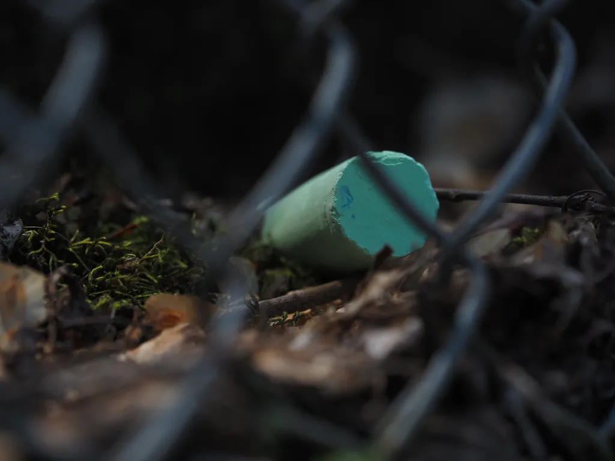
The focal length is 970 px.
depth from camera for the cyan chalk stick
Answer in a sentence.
The estimated depth of the cyan chalk stick from the camera is 24.8 cm.

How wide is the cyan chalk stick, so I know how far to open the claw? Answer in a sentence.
To grasp the cyan chalk stick, the gripper must open about 2.8 cm.

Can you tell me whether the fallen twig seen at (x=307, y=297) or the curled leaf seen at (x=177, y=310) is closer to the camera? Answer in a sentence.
Of the curled leaf seen at (x=177, y=310) and the fallen twig seen at (x=307, y=297), the one nearer the lens is the curled leaf.

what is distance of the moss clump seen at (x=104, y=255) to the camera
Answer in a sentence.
The moss clump seen at (x=104, y=255) lies at roughly 24.9 cm from the camera.

